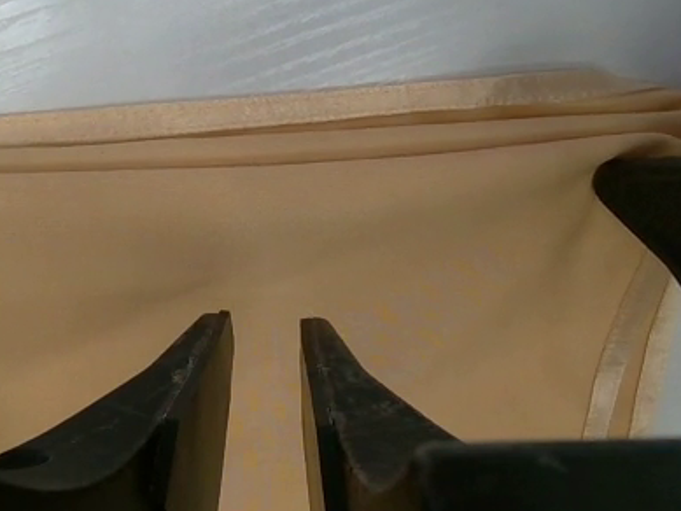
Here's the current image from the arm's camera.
distance point (137, 231) and point (587, 44)
[mm]
131 millimetres

Tell me the distance from the viewpoint to point (116, 132). [mm]
160 millimetres

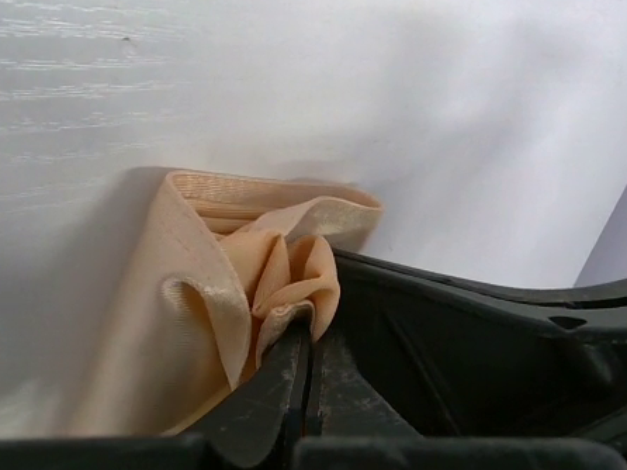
distance point (560, 223) and point (451, 242)
[mm]
192 millimetres

Tell me the distance from the viewpoint to point (264, 37). [mm]
128 millimetres

